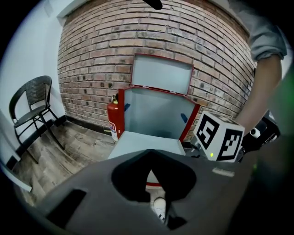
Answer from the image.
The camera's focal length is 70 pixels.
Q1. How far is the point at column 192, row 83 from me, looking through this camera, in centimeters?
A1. Approx. 39 cm.

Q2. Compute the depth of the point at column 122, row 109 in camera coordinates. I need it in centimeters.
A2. Approx. 28 cm.

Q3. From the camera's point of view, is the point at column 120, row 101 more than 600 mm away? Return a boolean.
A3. False

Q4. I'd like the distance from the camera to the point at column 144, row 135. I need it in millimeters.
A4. Approx. 345 mm.

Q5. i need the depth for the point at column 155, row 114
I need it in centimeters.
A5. Approx. 47 cm.

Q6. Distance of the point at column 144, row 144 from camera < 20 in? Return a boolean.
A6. True

